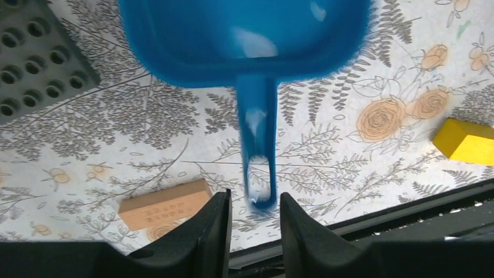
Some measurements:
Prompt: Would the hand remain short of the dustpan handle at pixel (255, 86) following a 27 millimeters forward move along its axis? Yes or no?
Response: No

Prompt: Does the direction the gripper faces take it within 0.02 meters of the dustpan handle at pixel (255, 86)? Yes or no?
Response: No

